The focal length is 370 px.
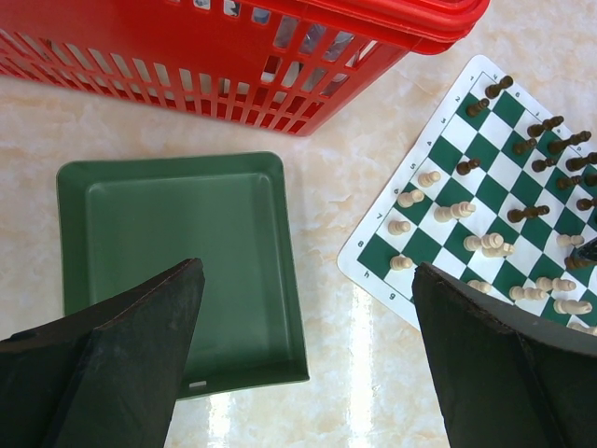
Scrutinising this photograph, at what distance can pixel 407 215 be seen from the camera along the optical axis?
40.8cm

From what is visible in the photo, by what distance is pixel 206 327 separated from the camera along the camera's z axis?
347 mm

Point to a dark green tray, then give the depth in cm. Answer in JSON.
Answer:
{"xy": [178, 243], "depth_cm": 35.2}

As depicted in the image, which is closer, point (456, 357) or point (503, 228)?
point (456, 357)

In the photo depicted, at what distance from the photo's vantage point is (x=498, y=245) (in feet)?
1.246

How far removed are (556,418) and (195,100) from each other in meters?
0.328

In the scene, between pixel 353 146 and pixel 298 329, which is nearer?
pixel 298 329

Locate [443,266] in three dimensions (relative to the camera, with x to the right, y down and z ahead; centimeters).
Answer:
(15.8, 4.7, 40.8)

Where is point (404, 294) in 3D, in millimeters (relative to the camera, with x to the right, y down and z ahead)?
(109, 76, 394)

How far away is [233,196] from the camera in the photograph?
0.369 m

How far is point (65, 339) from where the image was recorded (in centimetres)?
7.1

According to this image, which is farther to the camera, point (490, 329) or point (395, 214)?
point (395, 214)

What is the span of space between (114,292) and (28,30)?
214 mm

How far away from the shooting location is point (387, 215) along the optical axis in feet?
1.321

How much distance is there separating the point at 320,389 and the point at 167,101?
0.317 meters

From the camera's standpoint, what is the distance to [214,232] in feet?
1.182

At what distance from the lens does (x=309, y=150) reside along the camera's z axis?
0.395m

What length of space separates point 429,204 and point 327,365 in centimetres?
20.9
